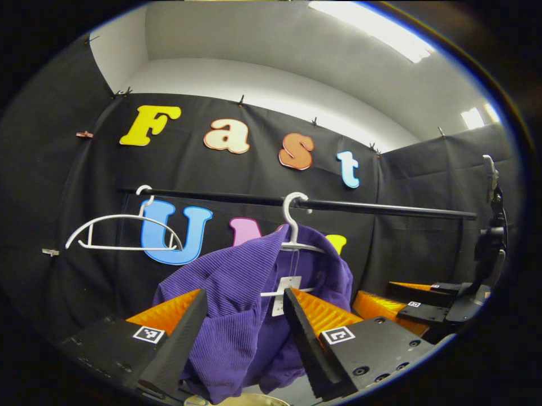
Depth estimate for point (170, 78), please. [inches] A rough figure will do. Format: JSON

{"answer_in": 41}

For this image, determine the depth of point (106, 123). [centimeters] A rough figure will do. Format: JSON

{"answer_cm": 59}

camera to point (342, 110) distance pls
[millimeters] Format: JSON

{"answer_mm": 1504}

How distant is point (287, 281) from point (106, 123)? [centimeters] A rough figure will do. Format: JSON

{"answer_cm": 119}

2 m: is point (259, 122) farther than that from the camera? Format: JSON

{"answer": false}

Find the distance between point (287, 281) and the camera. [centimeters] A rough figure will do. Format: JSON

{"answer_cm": 27}

